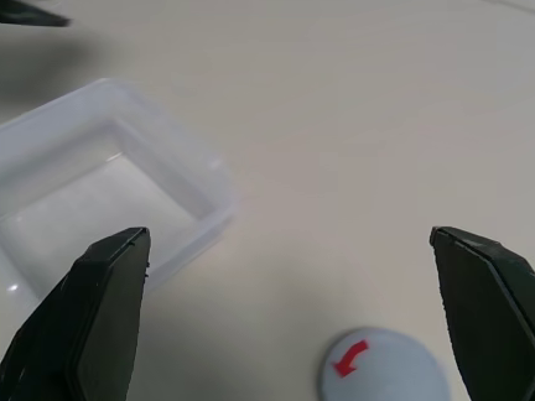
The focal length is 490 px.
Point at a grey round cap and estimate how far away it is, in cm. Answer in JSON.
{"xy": [383, 376], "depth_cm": 18.9}
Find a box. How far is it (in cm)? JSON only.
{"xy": [92, 185], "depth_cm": 27.9}
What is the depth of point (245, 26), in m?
0.39
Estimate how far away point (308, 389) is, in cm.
19.0
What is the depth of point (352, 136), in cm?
29.2
